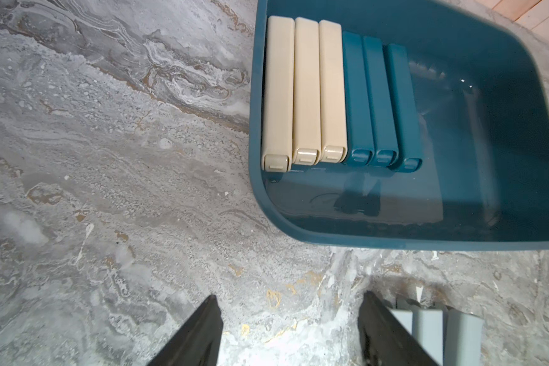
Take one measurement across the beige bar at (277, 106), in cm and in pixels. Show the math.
Real size ≈ 14.0 cm
Edge pixels: (276, 171), (280, 16)
Size in pixels = sqrt((280 - 276)^2 + (171 - 16)^2) = 155 px
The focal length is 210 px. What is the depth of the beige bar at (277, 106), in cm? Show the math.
Depth = focal length * real size / size in pixels = 210 * 14.0 / 155 = 19.0 cm
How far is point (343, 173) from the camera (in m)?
0.23
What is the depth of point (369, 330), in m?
0.09
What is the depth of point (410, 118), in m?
0.22
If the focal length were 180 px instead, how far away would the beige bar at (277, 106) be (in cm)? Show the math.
Depth = focal length * real size / size in pixels = 180 * 14.0 / 155 = 16.3 cm
